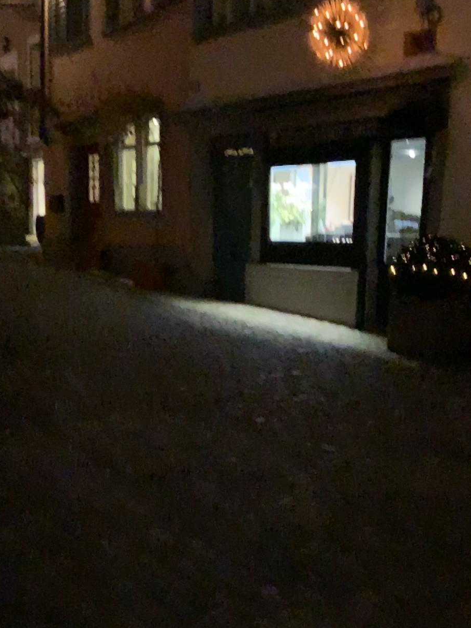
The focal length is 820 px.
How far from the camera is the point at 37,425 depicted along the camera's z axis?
4925mm

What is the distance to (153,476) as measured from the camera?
4216 mm

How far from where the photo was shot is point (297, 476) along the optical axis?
4.28m

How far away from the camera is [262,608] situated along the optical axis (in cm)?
285

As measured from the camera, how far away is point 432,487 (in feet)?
13.6

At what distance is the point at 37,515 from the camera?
11.9 ft

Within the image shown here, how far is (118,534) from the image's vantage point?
3453 millimetres

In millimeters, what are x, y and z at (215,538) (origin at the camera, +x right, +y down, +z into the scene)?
(-86, 959, 3466)

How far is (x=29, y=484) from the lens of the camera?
157 inches

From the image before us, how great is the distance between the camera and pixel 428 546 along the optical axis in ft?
11.4
